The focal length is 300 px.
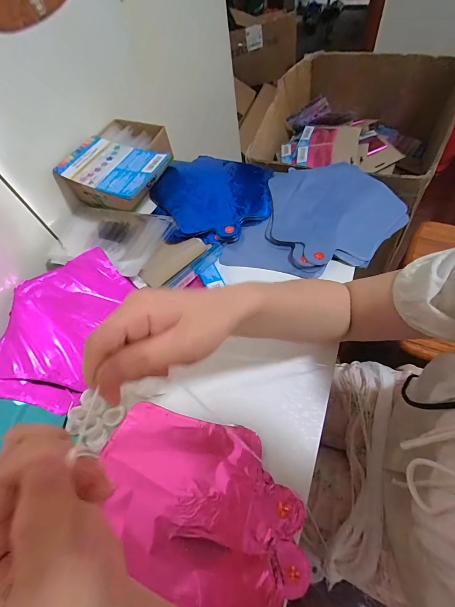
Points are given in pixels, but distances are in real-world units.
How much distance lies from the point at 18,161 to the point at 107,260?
22.2 centimetres

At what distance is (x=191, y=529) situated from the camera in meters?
0.311

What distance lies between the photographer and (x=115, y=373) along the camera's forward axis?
17.0cm

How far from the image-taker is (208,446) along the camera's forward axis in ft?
1.150

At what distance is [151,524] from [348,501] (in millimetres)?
315

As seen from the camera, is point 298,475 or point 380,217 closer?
point 298,475

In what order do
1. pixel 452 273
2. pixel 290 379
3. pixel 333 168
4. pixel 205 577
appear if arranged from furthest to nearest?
pixel 333 168
pixel 290 379
pixel 205 577
pixel 452 273

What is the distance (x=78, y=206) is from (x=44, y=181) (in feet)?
0.230

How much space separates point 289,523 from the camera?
303mm

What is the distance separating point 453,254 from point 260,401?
0.259 metres

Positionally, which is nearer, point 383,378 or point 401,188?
point 383,378

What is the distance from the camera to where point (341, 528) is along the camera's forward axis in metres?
0.449

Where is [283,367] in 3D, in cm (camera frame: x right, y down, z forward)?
(7.4, 8.6, 40.0)

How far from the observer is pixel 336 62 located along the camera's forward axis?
0.874m

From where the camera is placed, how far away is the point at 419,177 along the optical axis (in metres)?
0.579

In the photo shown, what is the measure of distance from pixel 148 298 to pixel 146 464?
259 mm

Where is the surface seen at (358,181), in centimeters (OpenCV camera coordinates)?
(25.2, -23.4, 57.3)

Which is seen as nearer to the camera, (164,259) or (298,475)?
(298,475)

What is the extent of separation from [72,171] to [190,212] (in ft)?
0.724

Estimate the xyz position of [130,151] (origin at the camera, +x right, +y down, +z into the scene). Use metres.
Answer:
(-0.182, -0.285, 0.563)

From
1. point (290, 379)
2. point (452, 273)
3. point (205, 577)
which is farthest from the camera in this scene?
point (290, 379)

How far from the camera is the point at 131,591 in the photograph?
0.567 ft

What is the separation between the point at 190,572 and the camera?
0.293m
